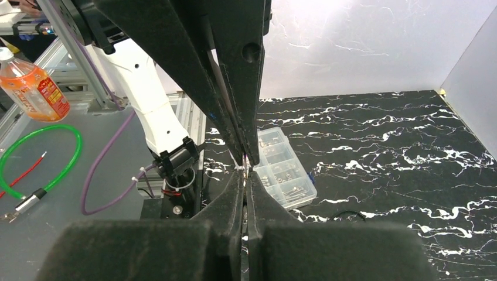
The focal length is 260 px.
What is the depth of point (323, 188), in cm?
56.3
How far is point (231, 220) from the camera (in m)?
0.08
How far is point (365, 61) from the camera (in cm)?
72.6
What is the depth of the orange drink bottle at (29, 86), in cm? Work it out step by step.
Physical size ≈ 10.8 cm
Opposite edges: (14, 101), (45, 71)
Size in the image = sqrt((45 - 14)^2 + (101 - 71)^2) = 43 px
Depth = focal length * physical size / size in the image = 260 * 10.8 / 43 = 65.3 cm
